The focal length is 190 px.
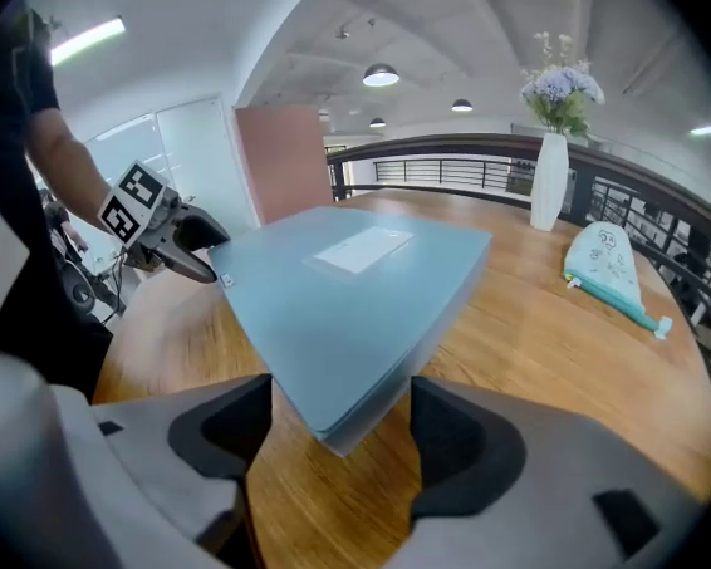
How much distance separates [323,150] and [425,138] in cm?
49.3

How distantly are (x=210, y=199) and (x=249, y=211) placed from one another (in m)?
0.617

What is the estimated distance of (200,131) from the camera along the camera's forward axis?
1645mm

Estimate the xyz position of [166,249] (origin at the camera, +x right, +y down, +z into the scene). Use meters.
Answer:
(-0.251, -0.047, 0.183)

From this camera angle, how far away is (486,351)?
13.8 cm

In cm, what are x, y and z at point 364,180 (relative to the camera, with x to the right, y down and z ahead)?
(43.1, -432.7, 728.8)

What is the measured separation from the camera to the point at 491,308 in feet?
0.577

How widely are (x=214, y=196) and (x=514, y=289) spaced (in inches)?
126.43

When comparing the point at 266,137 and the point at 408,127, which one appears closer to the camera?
the point at 266,137

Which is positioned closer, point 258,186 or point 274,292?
point 274,292

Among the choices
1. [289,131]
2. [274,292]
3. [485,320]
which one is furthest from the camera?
[289,131]

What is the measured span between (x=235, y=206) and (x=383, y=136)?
6705 millimetres

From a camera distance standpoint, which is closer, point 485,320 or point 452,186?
point 485,320

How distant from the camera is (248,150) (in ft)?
1.151

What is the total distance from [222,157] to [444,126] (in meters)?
6.292

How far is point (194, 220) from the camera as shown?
235 mm

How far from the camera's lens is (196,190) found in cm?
195.4

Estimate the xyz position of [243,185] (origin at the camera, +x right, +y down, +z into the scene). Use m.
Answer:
(-1.664, -1.495, 2.365)

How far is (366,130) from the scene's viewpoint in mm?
5489

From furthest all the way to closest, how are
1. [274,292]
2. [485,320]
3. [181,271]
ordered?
1. [181,271]
2. [485,320]
3. [274,292]

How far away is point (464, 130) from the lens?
4.407 m

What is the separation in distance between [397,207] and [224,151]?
293.8cm

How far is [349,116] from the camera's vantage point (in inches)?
181.01
